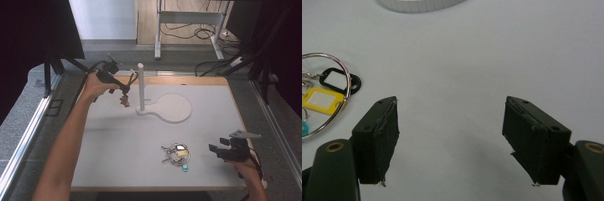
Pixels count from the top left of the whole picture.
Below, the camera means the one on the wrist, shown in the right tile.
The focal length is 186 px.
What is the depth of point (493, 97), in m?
0.15
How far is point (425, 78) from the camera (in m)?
0.17
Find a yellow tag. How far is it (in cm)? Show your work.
Position in the image: (323, 100)
Opposite edges: (318, 112), (325, 89)
Apparent span = sqrt((325 - 318)^2 + (112 - 89)^2) = 24 px
Actual span ≈ 2.3 cm
Depth = focal length * actual span / apparent span = 186 * 2.3 / 24 = 17.8 cm
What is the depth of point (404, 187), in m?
0.13
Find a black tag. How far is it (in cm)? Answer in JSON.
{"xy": [340, 81], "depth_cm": 18.1}
